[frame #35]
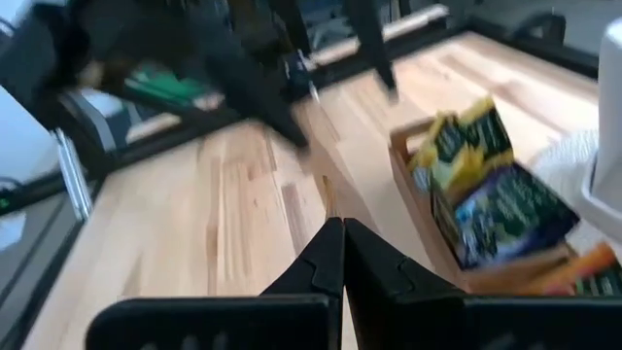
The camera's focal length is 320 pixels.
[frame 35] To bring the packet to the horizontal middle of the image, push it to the left.
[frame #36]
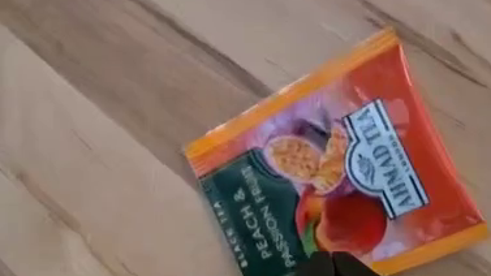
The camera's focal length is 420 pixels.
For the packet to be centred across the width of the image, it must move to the left.
